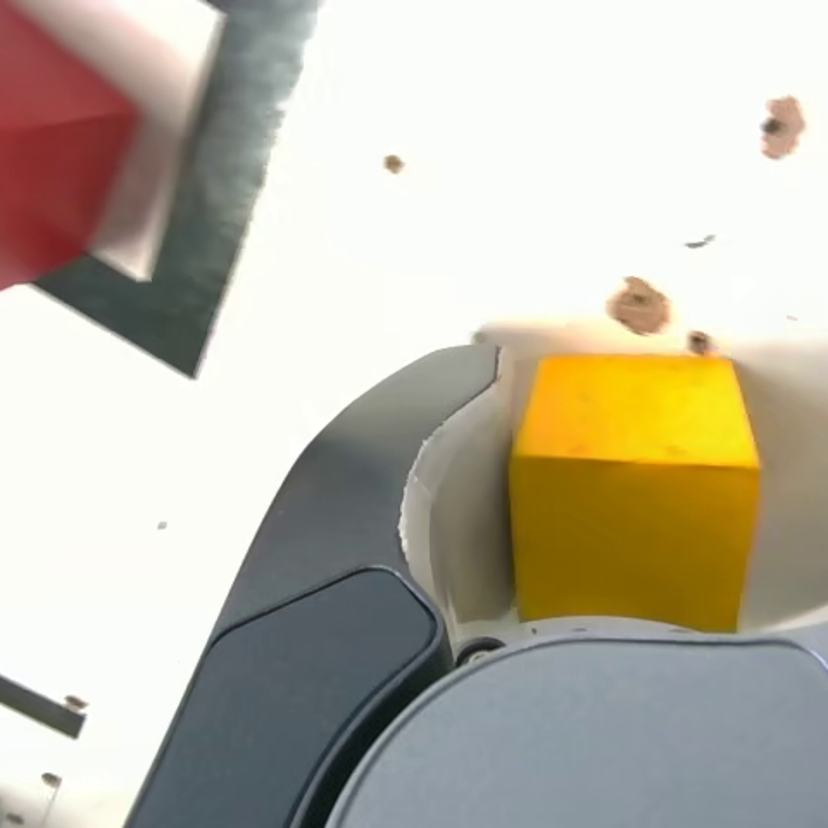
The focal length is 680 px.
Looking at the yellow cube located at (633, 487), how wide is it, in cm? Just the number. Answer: 3.9
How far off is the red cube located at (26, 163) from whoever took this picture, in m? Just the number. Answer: 0.114
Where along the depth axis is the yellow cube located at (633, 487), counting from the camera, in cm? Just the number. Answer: 10.8
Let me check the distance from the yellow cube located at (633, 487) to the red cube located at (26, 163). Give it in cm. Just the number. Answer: 11.6
